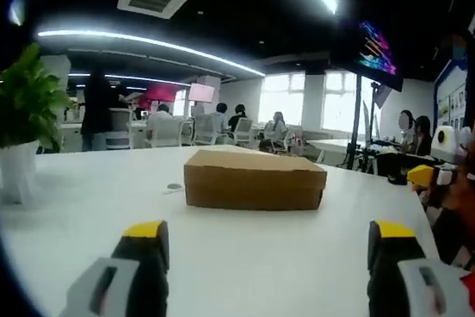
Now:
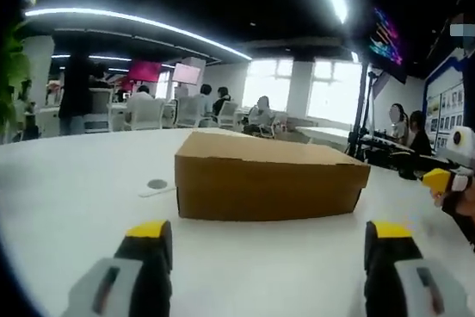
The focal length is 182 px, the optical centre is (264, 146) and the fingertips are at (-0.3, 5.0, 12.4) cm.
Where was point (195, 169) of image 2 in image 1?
[197, 174]
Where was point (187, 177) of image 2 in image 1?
[194, 181]
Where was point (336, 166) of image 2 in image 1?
[292, 172]
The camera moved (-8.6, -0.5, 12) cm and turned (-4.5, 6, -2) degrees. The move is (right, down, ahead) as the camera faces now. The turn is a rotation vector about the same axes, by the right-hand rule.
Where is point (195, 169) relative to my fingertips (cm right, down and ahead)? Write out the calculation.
Same point in image 1: (197, 174)
Lens distortion: too large to triangulate
Depth ≈ 20.4 cm
Right of the camera ≈ -8.2 cm
Down from the camera ≈ 2.7 cm
Offset = (right, down, depth) - fingertips = (-8.2, 2.7, 20.4) - (-0.3, 5.0, 12.4) = (-7.9, -2.3, 8.0) cm
Between the fingers? no
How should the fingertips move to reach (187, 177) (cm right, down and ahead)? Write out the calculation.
Same point in image 1: (194, 181)
Lens distortion: too large to triangulate
Depth ≈ 20.4 cm
Right of the camera ≈ -9.4 cm
Down from the camera ≈ 3.8 cm
Offset = (right, down, depth) - fingertips = (-9.4, 3.8, 20.4) - (-0.3, 5.0, 12.4) = (-9.1, -1.2, 8.0) cm
Between the fingers? no
